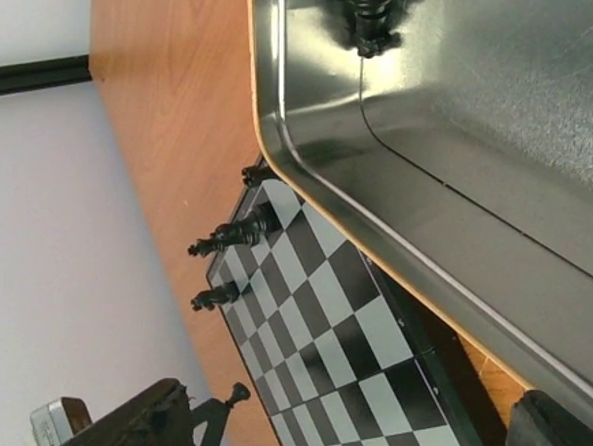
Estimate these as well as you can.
Input: What's the z-distance of pixel (266,120) from the camera?
Output: approximately 211 millimetres
Input: Which of pixel (183,333) and pixel (217,419) is at the greater distance from the camera?
Output: pixel (183,333)
Input: Looking at this photo, what's the depth of pixel (108,239)?
Output: approximately 790 millimetres
Input: Now determine: pixel (282,303) or pixel (513,381), which is farther from the camera?
Output: pixel (282,303)
Input: the depth at pixel (304,100)?
Output: approximately 214 millimetres
